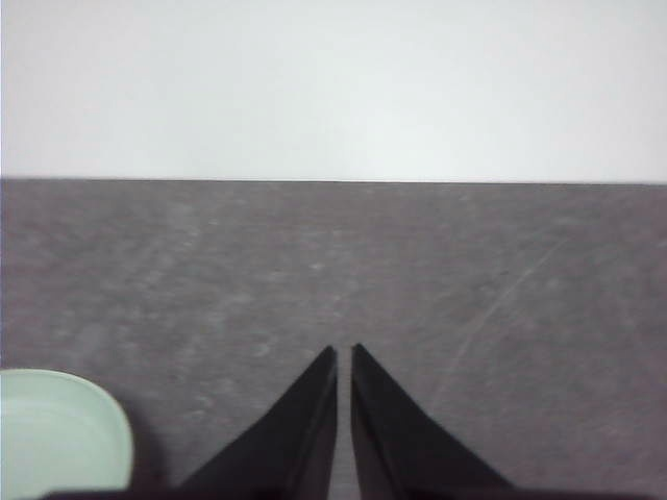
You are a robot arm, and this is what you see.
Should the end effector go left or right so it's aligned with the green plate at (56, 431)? Left
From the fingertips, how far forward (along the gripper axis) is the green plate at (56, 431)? 11.8cm
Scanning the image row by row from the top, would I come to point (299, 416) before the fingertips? No
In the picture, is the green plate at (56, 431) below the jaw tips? Yes
